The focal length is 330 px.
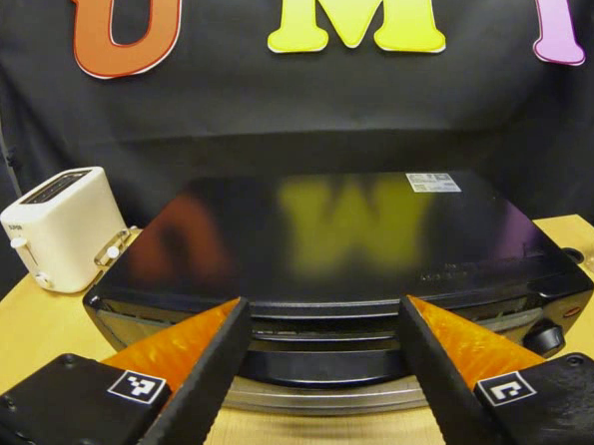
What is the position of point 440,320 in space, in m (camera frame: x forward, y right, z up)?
(0.118, 0.058, -0.049)

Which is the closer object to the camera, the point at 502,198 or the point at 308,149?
the point at 502,198

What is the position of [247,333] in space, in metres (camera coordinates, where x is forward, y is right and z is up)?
(0.146, -0.025, -0.062)

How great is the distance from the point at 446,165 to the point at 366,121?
0.20 meters

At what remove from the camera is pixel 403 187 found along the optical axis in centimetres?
27.8

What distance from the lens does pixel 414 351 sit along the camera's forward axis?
11.6cm

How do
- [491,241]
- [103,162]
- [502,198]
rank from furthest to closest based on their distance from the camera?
[103,162] → [502,198] → [491,241]

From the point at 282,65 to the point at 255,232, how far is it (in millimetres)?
452

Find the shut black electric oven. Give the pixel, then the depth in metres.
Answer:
(335, 254), 0.199 metres

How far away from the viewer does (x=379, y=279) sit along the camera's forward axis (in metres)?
0.17

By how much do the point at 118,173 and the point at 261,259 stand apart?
0.58 meters

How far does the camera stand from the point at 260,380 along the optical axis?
165mm

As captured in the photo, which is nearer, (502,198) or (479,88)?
(502,198)

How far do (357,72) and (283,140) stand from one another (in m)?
0.21

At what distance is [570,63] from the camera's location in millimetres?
429

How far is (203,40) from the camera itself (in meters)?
0.50

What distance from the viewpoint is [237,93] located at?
1.811ft

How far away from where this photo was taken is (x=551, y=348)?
0.492 feet
